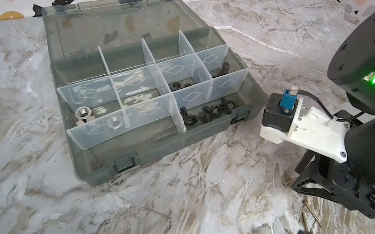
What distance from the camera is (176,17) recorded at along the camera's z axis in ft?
1.64

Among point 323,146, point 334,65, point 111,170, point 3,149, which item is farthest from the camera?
point 3,149

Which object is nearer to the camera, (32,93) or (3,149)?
(3,149)

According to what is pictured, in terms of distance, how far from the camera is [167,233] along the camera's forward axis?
25.2cm

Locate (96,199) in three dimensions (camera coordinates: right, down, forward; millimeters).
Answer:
(-122, 105, 269)

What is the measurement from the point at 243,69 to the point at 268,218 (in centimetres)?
22.4

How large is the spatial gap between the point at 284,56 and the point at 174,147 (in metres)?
0.35

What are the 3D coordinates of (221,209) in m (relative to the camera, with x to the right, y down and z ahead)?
(0.050, 0.124, 0.273)

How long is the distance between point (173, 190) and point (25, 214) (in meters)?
0.19

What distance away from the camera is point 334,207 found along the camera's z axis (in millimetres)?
285

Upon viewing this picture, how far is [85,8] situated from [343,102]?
1.942ft

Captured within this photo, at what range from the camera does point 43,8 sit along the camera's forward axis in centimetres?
47.3

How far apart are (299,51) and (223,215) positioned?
410 millimetres

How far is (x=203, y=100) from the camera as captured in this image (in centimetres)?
35.9

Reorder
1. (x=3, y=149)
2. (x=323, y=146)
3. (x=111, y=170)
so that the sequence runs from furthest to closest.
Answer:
(x=3, y=149) > (x=111, y=170) > (x=323, y=146)

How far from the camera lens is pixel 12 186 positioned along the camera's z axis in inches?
10.64

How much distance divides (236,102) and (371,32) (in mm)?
242

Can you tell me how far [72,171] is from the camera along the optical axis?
287mm

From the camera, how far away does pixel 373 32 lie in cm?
13.9

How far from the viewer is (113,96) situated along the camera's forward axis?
1.131ft

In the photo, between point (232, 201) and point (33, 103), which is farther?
point (33, 103)

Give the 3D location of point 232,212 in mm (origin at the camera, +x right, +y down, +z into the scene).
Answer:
(63, 127, 272)

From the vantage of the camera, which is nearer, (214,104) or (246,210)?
(246,210)
